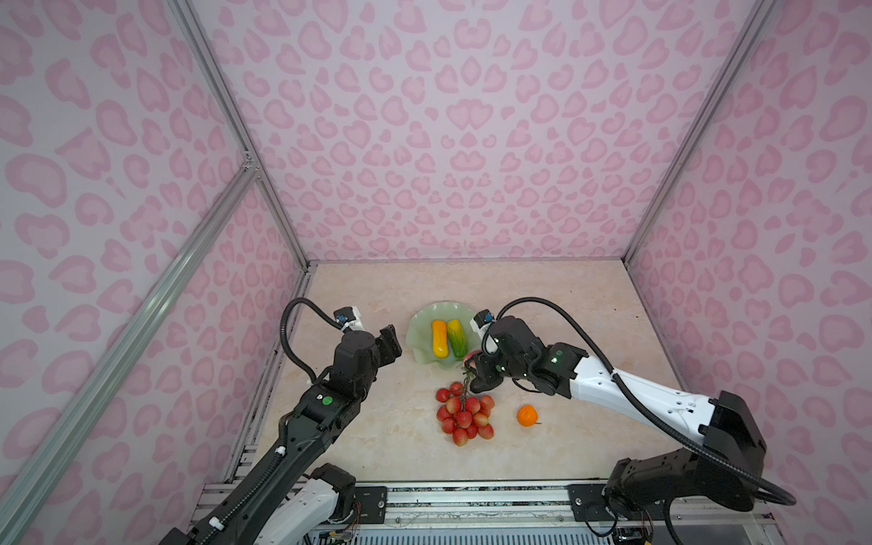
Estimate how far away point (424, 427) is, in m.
0.862
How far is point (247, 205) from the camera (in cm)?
95.0
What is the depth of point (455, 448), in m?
0.816
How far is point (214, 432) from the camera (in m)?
0.813
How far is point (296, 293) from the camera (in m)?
1.201
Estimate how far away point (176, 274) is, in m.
0.667
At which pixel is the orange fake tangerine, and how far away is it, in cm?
(527, 416), 83.8 cm
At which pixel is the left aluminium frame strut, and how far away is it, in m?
(247, 171), 0.909 m
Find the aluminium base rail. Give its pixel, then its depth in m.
(453, 512), 0.739 m
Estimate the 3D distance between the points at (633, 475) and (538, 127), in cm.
83.5
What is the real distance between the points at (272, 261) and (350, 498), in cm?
74.9
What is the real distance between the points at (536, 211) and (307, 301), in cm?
80.2
